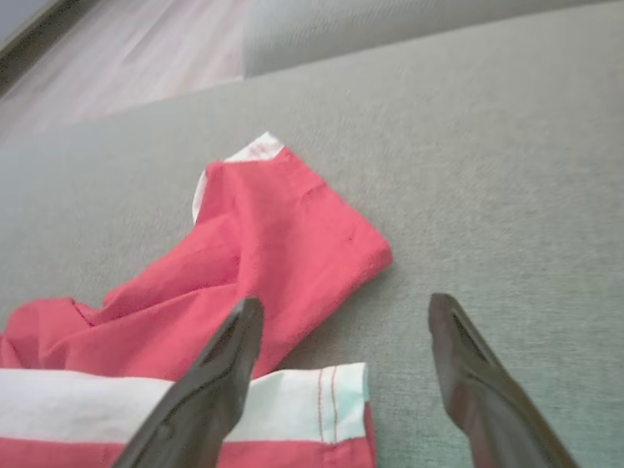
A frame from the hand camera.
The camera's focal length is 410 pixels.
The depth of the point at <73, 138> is 47 cm.
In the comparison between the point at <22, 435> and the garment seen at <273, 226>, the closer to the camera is the point at <22, 435>.
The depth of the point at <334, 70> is 36 cm.
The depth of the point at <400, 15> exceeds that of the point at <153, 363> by 34 cm.
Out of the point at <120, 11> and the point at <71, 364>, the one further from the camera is the point at <120, 11>.
